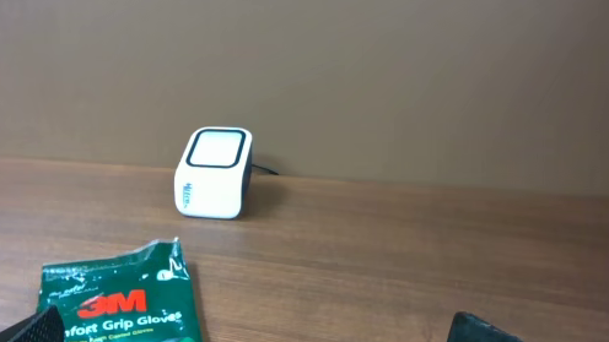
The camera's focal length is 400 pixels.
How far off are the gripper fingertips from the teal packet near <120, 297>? Measured from the fingertips, the teal packet near <120, 297> is 29.9 cm away.
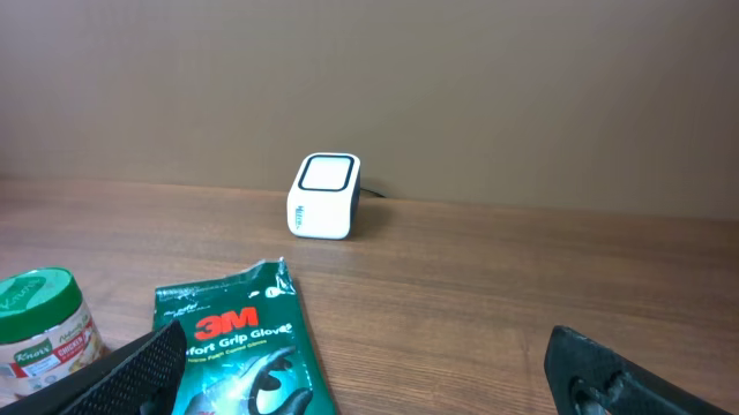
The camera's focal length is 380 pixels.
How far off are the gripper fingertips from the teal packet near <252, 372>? Measured from the fingertips, the teal packet near <252, 372> is 23.6 cm away.
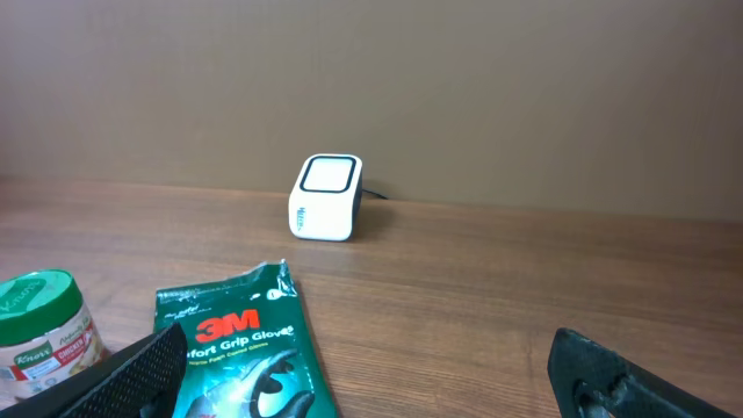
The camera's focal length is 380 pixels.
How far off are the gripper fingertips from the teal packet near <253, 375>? Measured from the fingertips, the teal packet near <253, 375> is 23.6 cm away.
